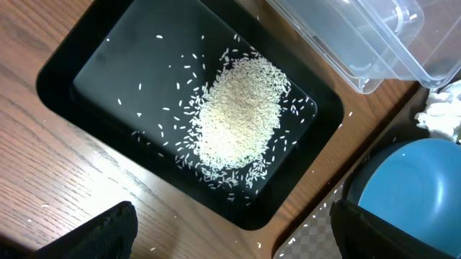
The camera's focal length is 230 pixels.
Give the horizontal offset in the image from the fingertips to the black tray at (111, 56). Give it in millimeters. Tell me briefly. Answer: From here, 127 mm to the left.
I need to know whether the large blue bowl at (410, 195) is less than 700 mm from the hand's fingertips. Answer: yes
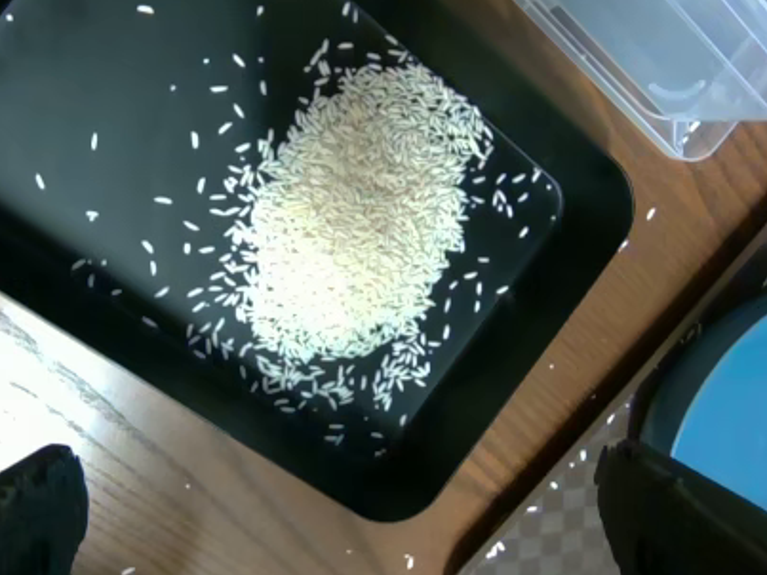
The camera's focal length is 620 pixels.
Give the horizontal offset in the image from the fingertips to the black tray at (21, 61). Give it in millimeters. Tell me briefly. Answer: From here, 126 mm to the left.
